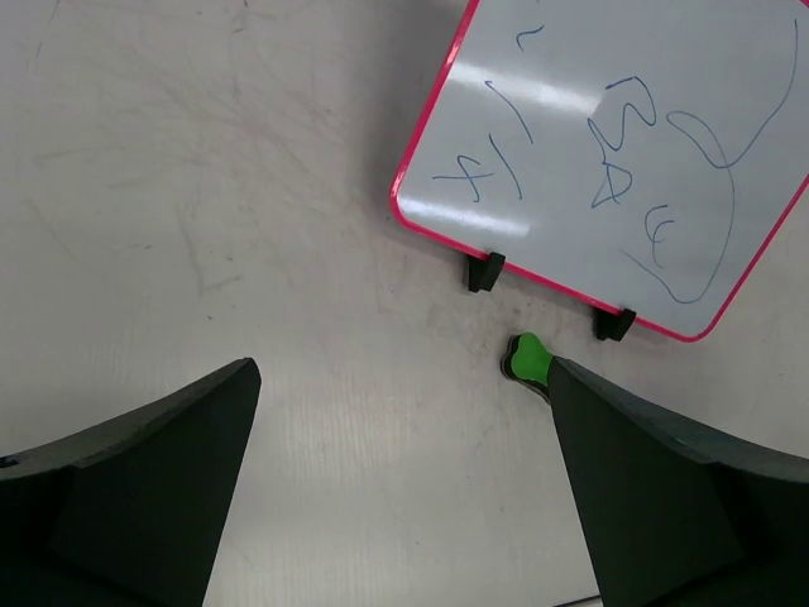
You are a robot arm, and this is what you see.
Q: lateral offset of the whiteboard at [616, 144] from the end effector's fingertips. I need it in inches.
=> Right 6.4in
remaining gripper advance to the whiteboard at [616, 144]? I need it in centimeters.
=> 26.1cm
